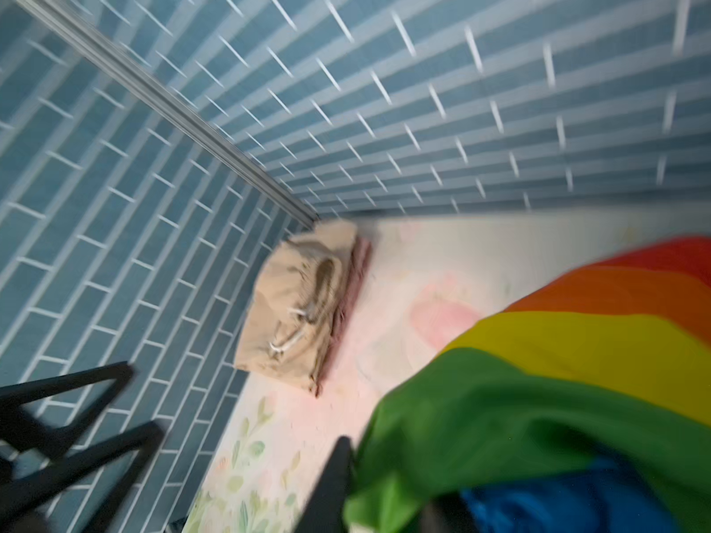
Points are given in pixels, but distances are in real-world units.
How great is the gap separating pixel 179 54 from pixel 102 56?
0.470 ft

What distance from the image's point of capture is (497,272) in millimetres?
439

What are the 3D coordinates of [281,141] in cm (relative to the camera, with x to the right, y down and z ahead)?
(-14.0, -22.5, 60.1)

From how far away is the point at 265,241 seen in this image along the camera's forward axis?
0.797m

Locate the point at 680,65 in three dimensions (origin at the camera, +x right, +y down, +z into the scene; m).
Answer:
(0.271, -0.159, 0.235)

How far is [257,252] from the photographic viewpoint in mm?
784

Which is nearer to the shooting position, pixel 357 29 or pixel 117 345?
pixel 357 29

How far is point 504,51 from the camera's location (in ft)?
0.950

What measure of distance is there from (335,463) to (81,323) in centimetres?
67.8

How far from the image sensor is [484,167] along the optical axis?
43.0cm

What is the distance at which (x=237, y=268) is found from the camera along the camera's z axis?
74.8 centimetres

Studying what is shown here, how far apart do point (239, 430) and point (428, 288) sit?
0.497 meters

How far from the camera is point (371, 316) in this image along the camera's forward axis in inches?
22.05

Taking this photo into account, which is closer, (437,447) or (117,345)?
(437,447)

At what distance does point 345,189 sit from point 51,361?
58.7 centimetres

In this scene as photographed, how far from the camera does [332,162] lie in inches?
23.32

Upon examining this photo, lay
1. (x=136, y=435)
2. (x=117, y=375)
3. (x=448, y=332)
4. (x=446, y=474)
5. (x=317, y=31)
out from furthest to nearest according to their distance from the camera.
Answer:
(x=448, y=332) → (x=317, y=31) → (x=117, y=375) → (x=136, y=435) → (x=446, y=474)

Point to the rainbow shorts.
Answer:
[591,392]
